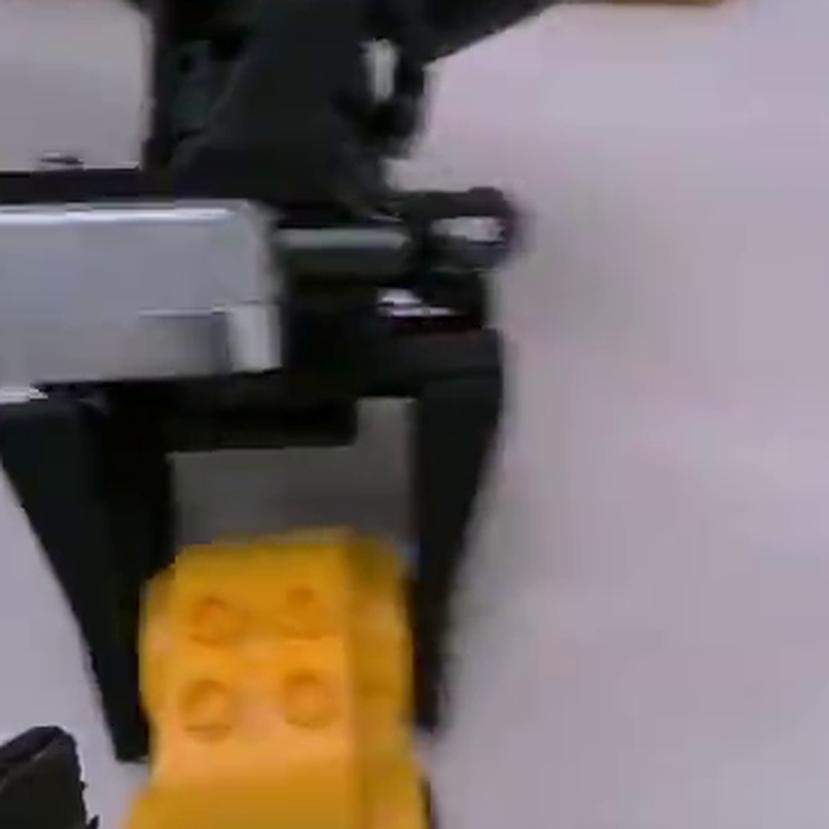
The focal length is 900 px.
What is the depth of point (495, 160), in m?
0.347
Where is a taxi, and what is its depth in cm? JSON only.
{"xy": [258, 764], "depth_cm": 14.8}
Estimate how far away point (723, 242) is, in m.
0.326
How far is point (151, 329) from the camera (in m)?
0.121
